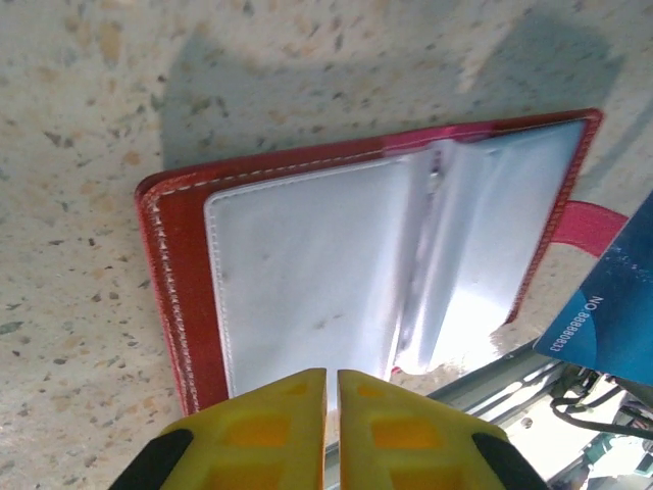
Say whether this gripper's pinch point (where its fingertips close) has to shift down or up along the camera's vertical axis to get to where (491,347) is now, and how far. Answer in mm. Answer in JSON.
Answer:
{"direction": "down", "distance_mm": 22}

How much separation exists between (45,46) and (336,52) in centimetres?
5.3

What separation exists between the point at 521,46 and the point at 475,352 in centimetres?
15.1

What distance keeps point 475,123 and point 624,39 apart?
7.1 centimetres

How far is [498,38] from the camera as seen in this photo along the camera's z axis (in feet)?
0.35

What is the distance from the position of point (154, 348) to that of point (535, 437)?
426 millimetres

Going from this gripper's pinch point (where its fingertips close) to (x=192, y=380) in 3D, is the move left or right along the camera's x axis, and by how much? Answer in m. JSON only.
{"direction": "left", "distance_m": 0.036}

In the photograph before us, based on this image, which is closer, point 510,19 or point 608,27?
point 510,19

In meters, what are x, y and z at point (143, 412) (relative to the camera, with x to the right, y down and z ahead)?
(-0.051, 0.047, 0.110)

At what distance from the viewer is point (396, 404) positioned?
0.235 feet

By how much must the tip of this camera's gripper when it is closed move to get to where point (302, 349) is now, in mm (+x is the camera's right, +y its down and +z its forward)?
(-8, -4, 22)

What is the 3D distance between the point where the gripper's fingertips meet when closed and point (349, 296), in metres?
0.03

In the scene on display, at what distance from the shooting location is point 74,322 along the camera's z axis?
3.38 inches

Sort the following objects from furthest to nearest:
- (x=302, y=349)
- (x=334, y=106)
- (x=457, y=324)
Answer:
1. (x=457, y=324)
2. (x=302, y=349)
3. (x=334, y=106)

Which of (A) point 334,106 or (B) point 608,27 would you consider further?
(B) point 608,27

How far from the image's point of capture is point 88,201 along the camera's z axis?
0.07m

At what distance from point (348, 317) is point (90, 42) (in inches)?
3.52

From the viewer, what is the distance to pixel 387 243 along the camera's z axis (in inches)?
4.33

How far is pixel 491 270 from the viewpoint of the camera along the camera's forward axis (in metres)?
0.15

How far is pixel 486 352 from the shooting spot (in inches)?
8.58

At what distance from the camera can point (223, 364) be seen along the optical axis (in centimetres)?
10.4

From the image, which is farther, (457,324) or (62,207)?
(457,324)

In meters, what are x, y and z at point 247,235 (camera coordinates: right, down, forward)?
(-0.017, -0.002, 0.086)

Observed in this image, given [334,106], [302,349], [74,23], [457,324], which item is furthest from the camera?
[457,324]

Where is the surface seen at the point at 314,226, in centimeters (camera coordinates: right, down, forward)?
(-0.3, -0.4, 9.4)

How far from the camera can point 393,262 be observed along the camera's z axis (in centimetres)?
11.6

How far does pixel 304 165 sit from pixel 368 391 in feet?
0.16
